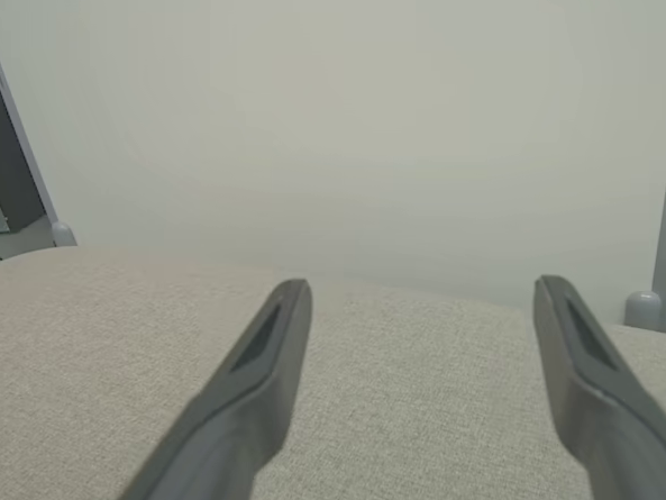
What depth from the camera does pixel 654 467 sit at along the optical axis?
62 mm

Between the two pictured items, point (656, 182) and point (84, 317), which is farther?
point (656, 182)

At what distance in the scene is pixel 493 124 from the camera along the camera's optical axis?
2.002 ft

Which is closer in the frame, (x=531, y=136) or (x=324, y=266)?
(x=531, y=136)

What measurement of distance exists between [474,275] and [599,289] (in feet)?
0.515

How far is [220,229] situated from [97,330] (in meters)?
0.463

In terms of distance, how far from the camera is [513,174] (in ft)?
2.052

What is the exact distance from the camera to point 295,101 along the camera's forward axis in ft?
2.377

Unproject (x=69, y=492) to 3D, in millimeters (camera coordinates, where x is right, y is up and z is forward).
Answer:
(-129, -119, 291)

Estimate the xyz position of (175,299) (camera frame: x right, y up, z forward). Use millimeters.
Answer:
(-126, -40, 475)

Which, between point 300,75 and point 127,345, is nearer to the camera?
point 127,345

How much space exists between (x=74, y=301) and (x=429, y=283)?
42.5 cm

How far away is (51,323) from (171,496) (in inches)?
17.45

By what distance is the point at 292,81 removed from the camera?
2.342 feet

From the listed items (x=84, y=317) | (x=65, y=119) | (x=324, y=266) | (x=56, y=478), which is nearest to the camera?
(x=56, y=478)

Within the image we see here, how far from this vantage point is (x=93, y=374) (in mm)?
384

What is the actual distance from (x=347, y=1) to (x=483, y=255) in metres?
0.345

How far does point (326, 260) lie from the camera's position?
2.674 feet

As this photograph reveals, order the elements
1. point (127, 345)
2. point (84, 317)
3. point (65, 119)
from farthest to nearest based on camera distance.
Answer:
1. point (65, 119)
2. point (84, 317)
3. point (127, 345)

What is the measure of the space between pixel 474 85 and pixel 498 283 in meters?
0.254

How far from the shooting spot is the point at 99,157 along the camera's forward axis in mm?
946

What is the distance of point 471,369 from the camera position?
1.092 feet

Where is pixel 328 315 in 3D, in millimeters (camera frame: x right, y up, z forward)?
(-3, -49, 417)
